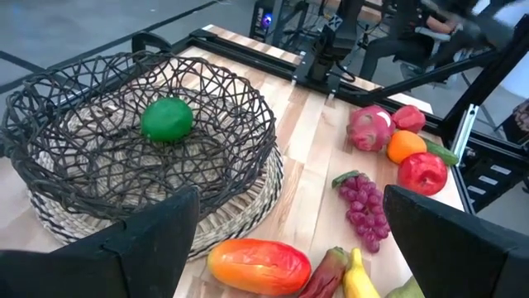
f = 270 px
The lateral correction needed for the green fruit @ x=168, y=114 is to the left.
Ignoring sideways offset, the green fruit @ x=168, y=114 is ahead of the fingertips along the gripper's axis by 30.9 cm.
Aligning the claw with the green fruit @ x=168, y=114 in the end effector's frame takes 16.4 cm left and 3.1 cm down.
